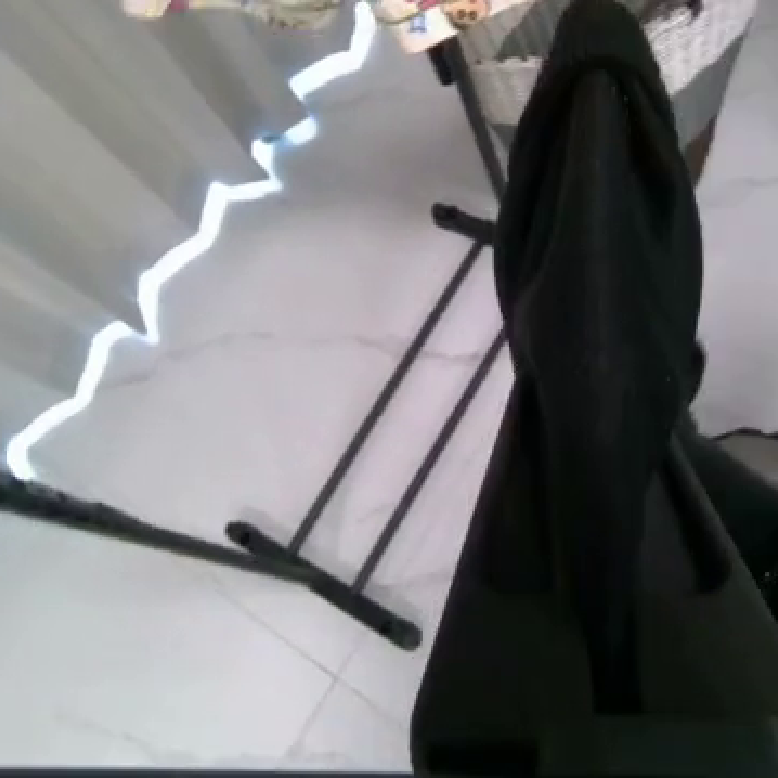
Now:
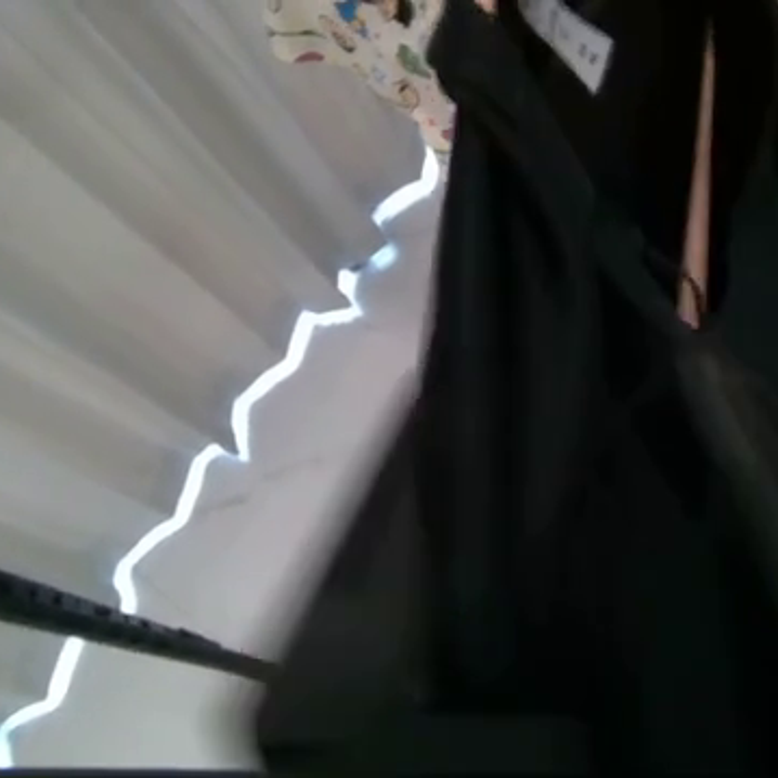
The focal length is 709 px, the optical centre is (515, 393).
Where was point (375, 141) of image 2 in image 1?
[299, 3]
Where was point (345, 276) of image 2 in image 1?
[259, 146]
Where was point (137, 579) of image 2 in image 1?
[33, 458]
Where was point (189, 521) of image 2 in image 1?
[91, 401]
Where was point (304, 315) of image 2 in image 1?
[215, 187]
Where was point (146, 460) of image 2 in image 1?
[43, 335]
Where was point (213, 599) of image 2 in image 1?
[118, 479]
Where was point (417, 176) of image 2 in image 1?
[344, 46]
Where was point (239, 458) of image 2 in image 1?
[147, 338]
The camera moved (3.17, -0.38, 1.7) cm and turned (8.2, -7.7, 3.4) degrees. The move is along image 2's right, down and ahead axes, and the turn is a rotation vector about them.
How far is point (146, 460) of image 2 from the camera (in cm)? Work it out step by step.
Same point in image 1: (43, 335)
Lens distortion: too large to triangulate
Depth ≈ 146.4 cm
